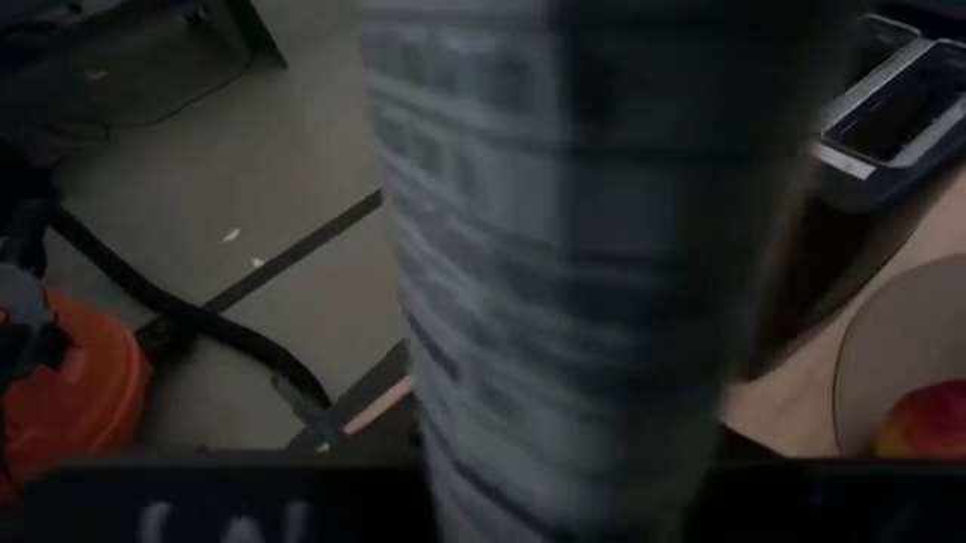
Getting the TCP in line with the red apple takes 21 cm to the right and 10 cm down.
